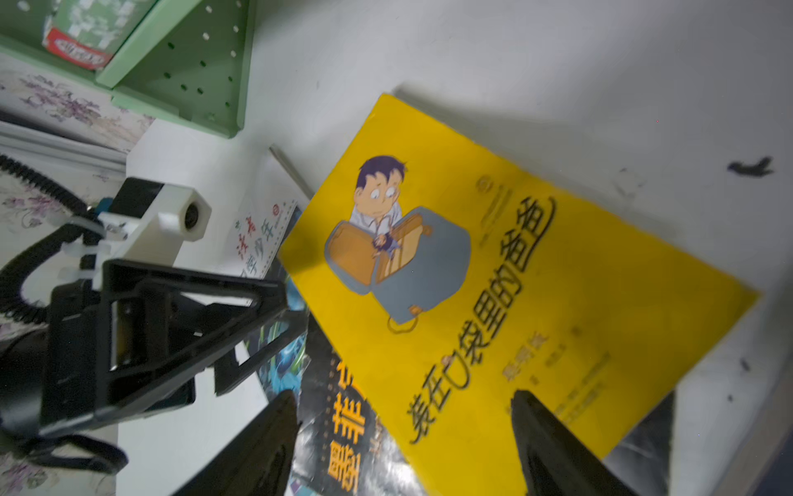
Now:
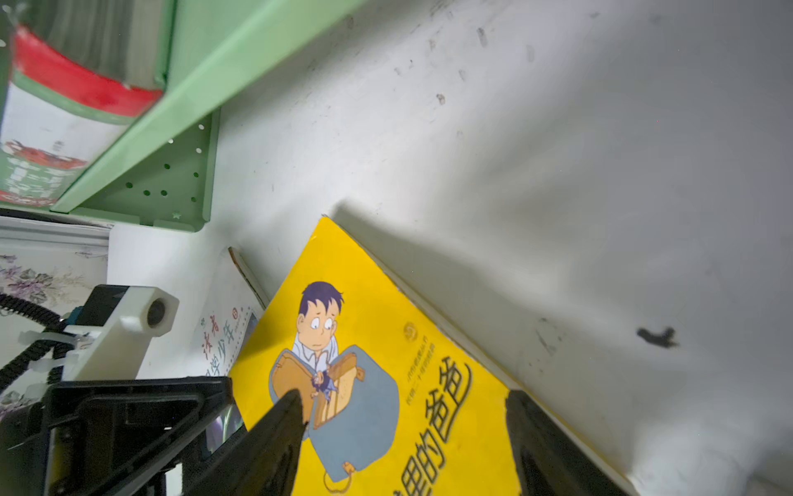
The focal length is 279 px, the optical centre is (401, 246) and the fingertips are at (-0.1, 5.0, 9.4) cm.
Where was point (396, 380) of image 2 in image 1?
[467, 230]
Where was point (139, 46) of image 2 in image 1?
out of view
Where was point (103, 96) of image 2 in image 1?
out of view
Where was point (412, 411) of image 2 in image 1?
[485, 252]
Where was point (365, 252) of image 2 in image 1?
[433, 119]
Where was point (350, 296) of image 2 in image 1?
[414, 165]
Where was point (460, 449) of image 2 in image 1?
[539, 275]
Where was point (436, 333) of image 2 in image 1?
[516, 177]
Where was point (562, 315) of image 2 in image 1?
[644, 162]
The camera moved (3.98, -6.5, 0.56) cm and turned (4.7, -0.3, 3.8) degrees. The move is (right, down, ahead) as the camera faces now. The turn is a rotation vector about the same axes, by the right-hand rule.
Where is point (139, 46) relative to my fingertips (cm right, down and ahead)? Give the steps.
In image 1: out of view, so can't triangulate
Depth by eye ≈ 8.7 cm
Right of the camera ≈ -8.2 cm
Down from the camera ≈ -5.8 cm
From the fingertips = (right, down, depth) − fingertips = (-8.2, -5.8, 8.7) − (-0.1, 5.0, 9.4) = (-8.1, -10.8, -0.7) cm
Between the fingers? no
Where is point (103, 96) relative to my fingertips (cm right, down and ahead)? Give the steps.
In image 1: out of view, so can't triangulate
Depth by eye ≈ 8.7 cm
Right of the camera ≈ -9.3 cm
Down from the camera ≈ -4.4 cm
From the fingertips = (right, down, depth) − fingertips = (-9.3, -4.4, 8.7) − (-0.1, 5.0, 9.4) = (-9.2, -9.4, -0.7) cm
Between the fingers? no
